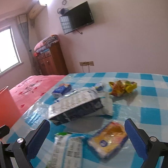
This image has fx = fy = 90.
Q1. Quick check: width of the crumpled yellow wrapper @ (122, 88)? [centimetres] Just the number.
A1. 4.5

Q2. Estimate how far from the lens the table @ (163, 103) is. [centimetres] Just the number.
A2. 20.7

